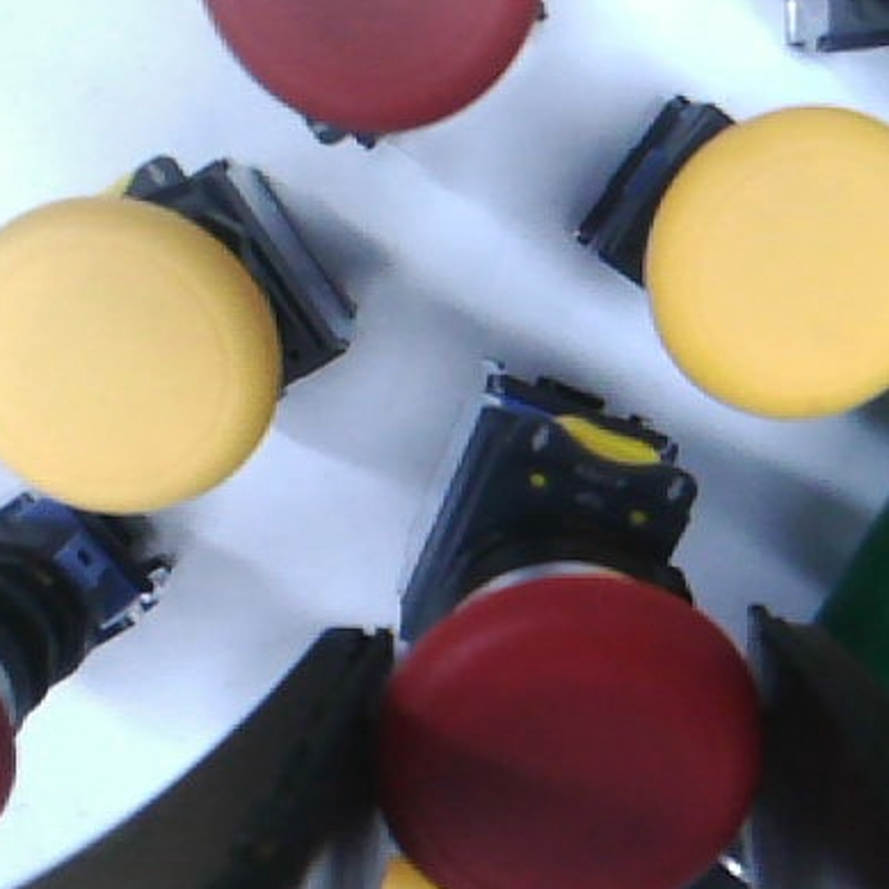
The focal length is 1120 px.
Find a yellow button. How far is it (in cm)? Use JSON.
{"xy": [803, 243], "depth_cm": 13.5}
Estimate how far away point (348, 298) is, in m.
0.208
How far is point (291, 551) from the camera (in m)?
0.221
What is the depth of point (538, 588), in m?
0.112
